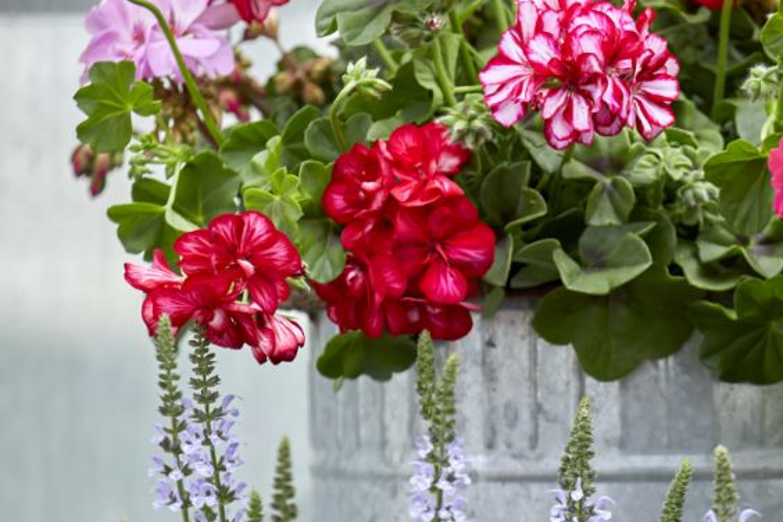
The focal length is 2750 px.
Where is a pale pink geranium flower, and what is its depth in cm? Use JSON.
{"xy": [582, 67], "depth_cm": 144.6}
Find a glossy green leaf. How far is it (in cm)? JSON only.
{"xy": [618, 322], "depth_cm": 153.2}
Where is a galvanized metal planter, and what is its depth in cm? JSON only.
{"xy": [628, 458], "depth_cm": 155.9}
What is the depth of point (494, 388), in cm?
156.8
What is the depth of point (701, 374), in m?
1.566
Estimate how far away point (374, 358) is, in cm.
158.1
